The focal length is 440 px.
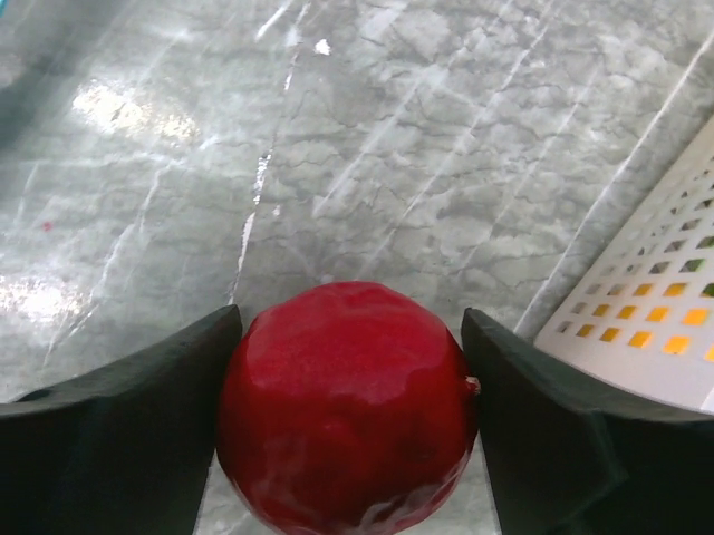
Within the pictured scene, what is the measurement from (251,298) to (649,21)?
8.67 inches

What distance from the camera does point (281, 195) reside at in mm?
159

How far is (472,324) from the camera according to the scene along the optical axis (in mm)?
131

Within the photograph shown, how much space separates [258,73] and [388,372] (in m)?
0.113

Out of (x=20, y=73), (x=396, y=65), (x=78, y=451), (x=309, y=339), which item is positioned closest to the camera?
(x=78, y=451)

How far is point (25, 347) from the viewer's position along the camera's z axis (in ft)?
0.455

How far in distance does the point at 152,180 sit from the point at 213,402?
76mm

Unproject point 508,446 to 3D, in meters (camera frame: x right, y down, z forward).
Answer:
(0.032, 0.040, 0.097)

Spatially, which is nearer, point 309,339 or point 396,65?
point 309,339

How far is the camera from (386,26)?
0.163m

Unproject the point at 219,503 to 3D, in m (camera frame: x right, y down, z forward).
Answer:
(-0.056, 0.091, 0.166)

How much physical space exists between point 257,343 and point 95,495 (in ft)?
0.157

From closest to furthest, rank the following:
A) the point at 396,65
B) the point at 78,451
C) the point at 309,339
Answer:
the point at 78,451, the point at 309,339, the point at 396,65

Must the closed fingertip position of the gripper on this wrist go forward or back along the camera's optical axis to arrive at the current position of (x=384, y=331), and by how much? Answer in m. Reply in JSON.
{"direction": "back", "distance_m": 0.041}

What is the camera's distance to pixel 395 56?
0.544ft

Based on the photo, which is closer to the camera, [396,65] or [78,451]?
[78,451]

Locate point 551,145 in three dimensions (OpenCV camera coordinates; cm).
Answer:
(8.3, -5.3, 19.4)

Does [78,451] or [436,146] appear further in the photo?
[436,146]

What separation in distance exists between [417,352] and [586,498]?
4.8 centimetres

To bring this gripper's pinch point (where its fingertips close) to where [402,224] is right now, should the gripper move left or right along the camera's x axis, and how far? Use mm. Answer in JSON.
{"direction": "right", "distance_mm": 20}

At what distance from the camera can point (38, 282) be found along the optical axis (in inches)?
5.41

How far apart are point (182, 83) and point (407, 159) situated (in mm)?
84

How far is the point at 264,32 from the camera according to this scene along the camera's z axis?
0.150 meters

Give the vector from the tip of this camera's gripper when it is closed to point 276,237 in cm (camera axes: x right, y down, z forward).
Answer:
(-2.7, -2.8, 1.1)

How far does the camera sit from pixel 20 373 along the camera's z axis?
139 mm

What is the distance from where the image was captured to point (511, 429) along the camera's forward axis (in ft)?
0.313

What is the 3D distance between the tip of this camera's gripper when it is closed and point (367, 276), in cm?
2.9
